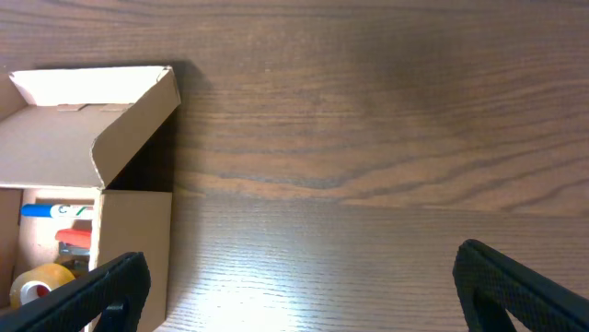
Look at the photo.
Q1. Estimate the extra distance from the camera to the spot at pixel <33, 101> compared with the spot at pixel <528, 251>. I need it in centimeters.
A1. 9.3 cm

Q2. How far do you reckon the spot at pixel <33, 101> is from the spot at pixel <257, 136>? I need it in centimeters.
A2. 28.1 cm

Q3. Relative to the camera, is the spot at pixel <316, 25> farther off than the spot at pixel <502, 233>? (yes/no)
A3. yes

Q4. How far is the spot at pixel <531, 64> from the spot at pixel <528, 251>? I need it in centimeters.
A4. 17.0 cm

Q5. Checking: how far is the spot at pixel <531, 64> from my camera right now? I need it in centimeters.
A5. 27.4 cm

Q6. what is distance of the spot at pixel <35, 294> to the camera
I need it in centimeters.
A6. 28.9 cm

